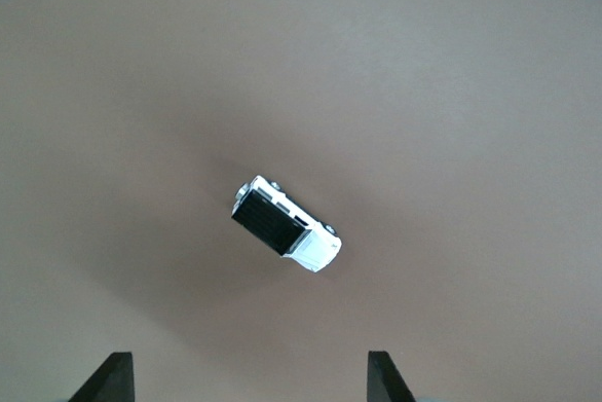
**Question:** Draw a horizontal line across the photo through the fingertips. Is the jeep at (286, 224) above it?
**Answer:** Yes.

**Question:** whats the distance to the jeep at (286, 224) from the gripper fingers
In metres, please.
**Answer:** 0.264 m.

